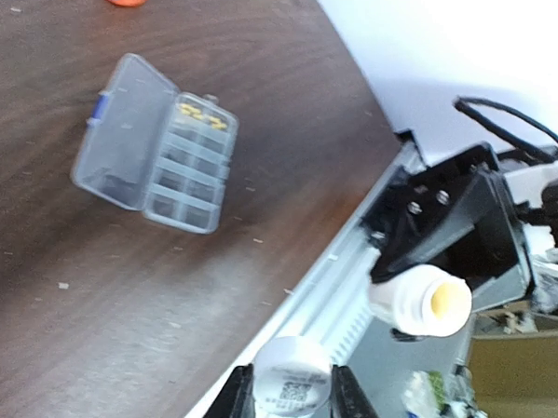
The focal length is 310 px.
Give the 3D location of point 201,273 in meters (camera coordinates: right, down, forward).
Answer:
(-0.071, 0.059, 0.278)

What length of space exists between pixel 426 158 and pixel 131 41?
2.018 feet

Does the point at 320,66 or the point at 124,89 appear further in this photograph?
the point at 320,66

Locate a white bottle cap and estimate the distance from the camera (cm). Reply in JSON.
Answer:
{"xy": [293, 384], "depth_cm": 8.1}

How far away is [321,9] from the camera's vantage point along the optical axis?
1.710 feet

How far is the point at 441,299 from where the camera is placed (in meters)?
0.101

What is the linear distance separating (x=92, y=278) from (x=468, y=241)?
0.268 m

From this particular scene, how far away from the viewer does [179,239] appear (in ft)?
0.889

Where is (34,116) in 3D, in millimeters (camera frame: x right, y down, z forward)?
(-205, -79, 202)

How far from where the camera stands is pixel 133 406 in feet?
0.682

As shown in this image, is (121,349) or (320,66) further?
(320,66)

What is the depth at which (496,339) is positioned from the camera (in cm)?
215.4

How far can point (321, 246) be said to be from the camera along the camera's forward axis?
38.8 centimetres

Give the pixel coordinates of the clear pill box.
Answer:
(158, 144)

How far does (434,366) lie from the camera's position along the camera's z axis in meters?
0.535

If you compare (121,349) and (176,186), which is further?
(176,186)

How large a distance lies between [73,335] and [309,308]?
254mm

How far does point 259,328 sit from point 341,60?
0.464 metres

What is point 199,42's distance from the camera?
325 mm
